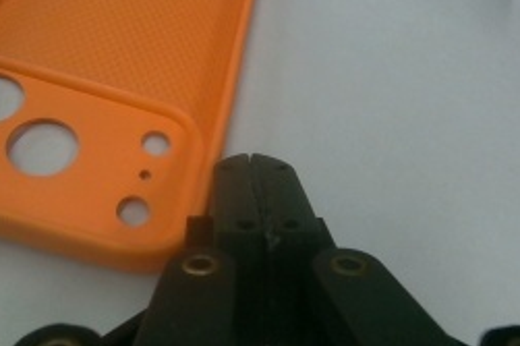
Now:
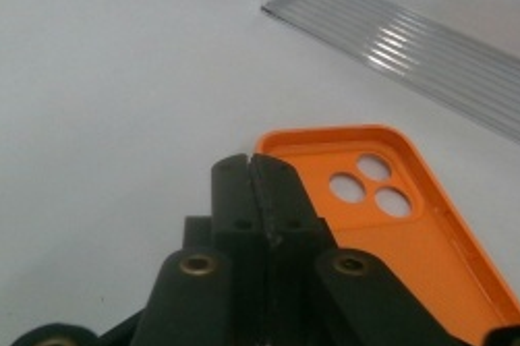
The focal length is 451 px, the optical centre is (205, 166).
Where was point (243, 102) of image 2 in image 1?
out of view
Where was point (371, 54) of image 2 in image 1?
out of view
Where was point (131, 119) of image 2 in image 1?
out of view
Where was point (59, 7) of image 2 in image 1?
out of view
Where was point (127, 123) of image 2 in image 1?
out of view
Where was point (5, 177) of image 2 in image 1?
out of view
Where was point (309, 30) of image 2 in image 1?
out of view
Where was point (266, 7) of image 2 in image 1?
out of view
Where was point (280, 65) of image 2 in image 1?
out of view
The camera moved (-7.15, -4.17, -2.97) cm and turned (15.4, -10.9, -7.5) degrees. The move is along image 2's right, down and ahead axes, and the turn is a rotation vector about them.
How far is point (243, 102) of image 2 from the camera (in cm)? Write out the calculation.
In image 1: out of view, so can't triangulate
Estimated depth ≈ 23.2 cm
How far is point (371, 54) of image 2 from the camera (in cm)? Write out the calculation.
In image 1: out of view, so can't triangulate
Estimated depth ≈ 27.9 cm
